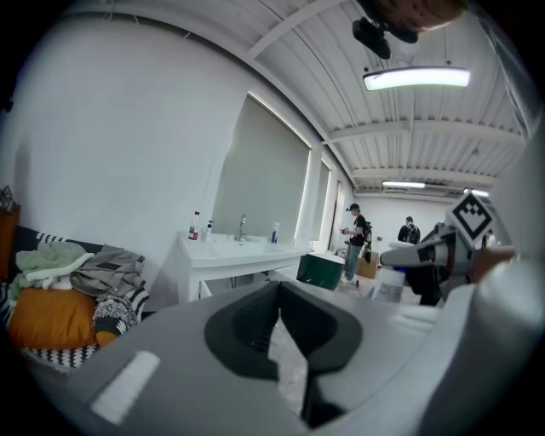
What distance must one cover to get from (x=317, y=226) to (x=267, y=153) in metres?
1.90

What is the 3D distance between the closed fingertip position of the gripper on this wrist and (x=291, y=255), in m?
0.97

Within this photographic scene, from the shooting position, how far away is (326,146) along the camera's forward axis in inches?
94.28

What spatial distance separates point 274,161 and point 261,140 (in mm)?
329

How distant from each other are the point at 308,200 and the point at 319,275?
1.23 m

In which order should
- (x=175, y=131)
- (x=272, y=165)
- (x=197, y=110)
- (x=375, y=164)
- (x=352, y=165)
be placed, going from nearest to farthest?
1. (x=175, y=131)
2. (x=197, y=110)
3. (x=272, y=165)
4. (x=375, y=164)
5. (x=352, y=165)

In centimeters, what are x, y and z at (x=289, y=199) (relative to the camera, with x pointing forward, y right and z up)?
(198.5, 21.7, 28.3)

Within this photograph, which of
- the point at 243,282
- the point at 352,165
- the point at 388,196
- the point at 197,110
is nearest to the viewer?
the point at 197,110

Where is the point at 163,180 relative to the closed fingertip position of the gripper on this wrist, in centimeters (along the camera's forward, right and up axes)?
(61.8, -80.1, 31.6)

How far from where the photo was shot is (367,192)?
4.01 m

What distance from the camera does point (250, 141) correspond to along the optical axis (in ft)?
4.48

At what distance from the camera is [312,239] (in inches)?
105.54

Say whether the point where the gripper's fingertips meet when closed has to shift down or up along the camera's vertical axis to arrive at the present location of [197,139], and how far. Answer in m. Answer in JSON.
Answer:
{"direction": "up", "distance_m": 0.689}

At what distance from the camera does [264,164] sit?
155.5 centimetres

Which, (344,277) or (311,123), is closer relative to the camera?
(311,123)

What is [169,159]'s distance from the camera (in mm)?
733

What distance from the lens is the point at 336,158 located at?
2.83 metres

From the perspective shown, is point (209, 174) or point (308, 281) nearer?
point (209, 174)

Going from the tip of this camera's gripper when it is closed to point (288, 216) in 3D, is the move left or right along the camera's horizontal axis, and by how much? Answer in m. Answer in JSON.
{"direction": "right", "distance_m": 0.198}

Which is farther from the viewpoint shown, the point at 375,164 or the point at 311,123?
the point at 375,164

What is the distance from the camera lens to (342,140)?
1982 mm

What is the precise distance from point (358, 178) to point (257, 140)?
3714 mm

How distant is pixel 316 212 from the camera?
266.6 cm

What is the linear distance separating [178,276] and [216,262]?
56.0 centimetres

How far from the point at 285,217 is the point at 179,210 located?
4.755 ft

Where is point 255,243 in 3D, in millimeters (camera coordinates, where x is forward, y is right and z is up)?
(1147, -176, -239)

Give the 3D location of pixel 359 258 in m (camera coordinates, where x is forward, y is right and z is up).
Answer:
(2.796, 2.110, -1.019)
